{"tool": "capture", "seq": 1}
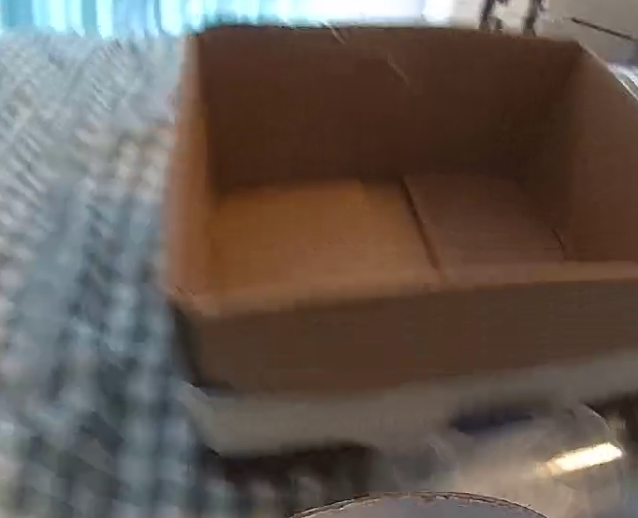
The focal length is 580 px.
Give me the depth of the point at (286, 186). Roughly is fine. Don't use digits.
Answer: Three hundred forty-five millimetres
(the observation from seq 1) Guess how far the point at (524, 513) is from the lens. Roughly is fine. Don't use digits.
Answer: One hundred eleven millimetres
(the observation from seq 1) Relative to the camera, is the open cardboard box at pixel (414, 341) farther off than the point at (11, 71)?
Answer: No
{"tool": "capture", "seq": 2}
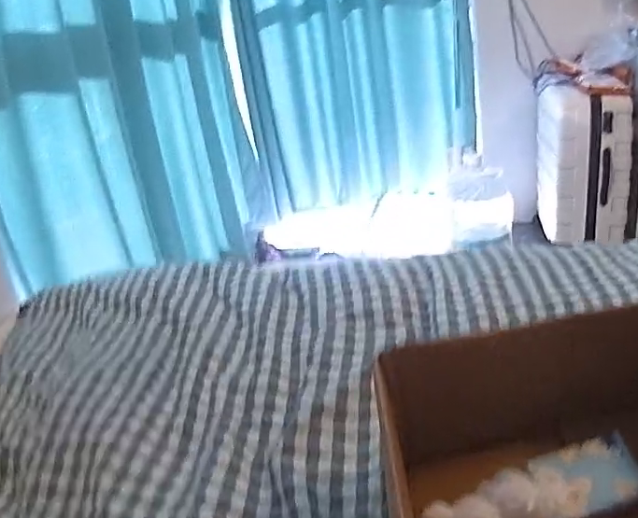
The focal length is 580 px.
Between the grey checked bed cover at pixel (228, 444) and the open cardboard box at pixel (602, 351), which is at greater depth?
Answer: The grey checked bed cover
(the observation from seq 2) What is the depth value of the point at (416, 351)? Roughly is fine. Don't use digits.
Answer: Three hundred twenty-eight millimetres
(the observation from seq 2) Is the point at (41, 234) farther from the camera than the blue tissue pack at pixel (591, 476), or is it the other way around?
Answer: The point at (41, 234)
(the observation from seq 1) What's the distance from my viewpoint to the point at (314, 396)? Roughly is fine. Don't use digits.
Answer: One hundred seventy-three millimetres
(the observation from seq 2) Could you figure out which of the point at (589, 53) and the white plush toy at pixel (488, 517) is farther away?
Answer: The point at (589, 53)
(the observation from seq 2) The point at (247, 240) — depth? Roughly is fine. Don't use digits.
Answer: Two thousand eighty-four millimetres
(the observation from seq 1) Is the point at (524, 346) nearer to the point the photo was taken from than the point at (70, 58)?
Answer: Yes
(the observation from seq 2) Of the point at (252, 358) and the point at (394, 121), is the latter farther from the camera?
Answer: Yes
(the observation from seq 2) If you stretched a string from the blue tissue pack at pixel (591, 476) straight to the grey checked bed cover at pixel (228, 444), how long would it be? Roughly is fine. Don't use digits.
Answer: Two hundred sixty-five millimetres
